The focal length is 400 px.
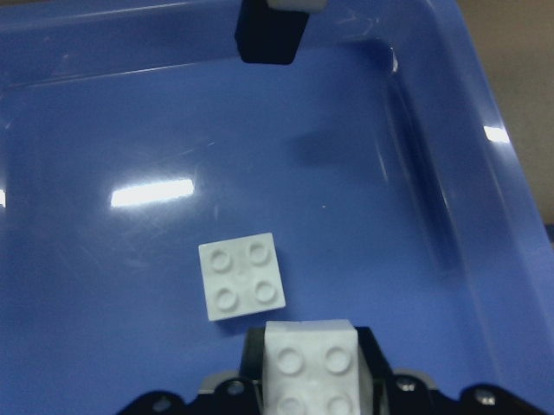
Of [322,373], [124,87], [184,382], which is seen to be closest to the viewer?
[322,373]

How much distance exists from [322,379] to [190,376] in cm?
7.1

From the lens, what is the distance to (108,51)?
8.07 inches

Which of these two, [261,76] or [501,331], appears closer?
[501,331]

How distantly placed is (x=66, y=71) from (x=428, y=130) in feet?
0.619

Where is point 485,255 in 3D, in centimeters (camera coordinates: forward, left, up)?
(18.2, -9.3, -2.2)

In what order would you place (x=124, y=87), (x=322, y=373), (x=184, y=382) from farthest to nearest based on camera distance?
(x=124, y=87)
(x=184, y=382)
(x=322, y=373)

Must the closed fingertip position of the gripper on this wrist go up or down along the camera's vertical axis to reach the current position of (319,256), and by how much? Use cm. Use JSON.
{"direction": "up", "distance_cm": 3.5}

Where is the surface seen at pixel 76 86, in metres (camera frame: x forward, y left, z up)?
(0.208, 0.105, 0.063)

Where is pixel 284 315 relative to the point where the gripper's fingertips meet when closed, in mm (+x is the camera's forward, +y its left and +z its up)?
(20, 9, 9)

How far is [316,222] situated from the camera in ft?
0.632

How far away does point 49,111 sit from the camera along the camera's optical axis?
204mm

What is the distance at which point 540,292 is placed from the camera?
0.523ft

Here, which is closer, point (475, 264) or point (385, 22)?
point (475, 264)

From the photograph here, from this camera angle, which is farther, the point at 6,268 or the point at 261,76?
the point at 261,76

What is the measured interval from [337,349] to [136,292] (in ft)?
0.317

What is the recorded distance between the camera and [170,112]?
20.6cm

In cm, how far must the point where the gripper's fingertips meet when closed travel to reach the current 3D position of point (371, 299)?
4.2

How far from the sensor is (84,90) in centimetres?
20.7

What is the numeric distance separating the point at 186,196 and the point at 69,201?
5.5 cm

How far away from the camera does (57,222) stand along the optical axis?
0.189 metres

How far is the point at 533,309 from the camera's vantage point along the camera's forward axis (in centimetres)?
16.2

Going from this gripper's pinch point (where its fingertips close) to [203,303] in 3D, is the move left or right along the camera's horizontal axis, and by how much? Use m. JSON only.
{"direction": "left", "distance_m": 0.045}

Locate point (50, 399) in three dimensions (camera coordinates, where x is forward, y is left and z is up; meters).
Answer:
(0.168, 0.096, -0.081)

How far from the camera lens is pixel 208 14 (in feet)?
0.652

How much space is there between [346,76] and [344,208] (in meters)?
0.074

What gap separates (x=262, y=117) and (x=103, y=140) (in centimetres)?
8.0
